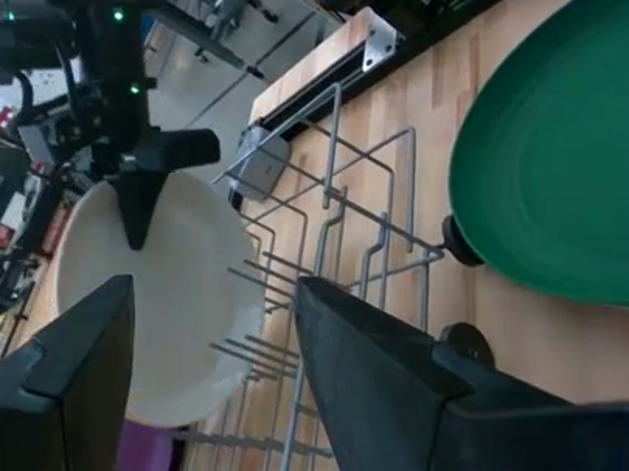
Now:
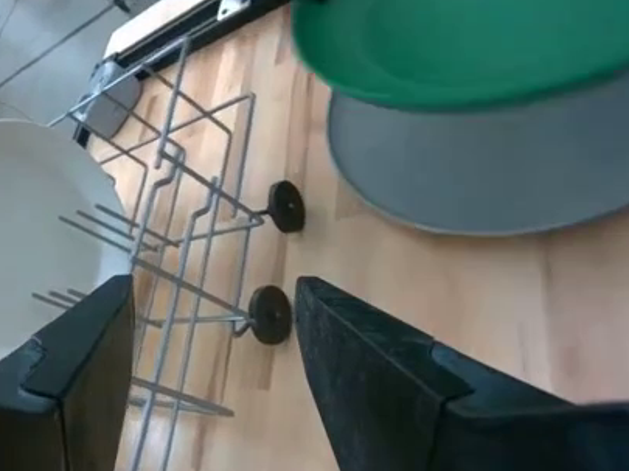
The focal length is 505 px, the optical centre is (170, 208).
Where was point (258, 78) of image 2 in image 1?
[415, 120]
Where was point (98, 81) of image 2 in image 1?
[247, 147]
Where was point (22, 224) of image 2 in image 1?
[196, 276]
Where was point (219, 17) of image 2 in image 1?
[365, 68]
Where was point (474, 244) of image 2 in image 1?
out of view
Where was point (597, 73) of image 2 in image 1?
out of view
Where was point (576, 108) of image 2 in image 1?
out of view
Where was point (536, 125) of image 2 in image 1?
out of view
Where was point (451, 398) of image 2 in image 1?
on the gripper
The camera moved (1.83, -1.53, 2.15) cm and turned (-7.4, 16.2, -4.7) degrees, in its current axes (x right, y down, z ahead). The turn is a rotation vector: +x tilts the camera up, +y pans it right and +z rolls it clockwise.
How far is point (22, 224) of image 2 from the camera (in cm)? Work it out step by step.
Match in image 1: (196, 276)
Lens distortion: small
Corrected for the turn = (196, 276) rotated by (7.4, -16.2, 4.7) degrees = (48, 207)
Parallax in x = 48 − 22 = 26 px
Pixels from centre = 48 − 170 = -122 px
Depth = (focal length × move right − pixels from centre × move ahead) ÷ parallax = (505 × 1.83 − (-122) × 2.15) ÷ 26 = (924.15 − (-262.3)) ÷ 26 = 1186.45 ÷ 26 = 45.6 cm
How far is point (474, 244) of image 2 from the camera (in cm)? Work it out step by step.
Match in image 1: out of view, so can't triangulate
Depth ≈ 32.1 cm
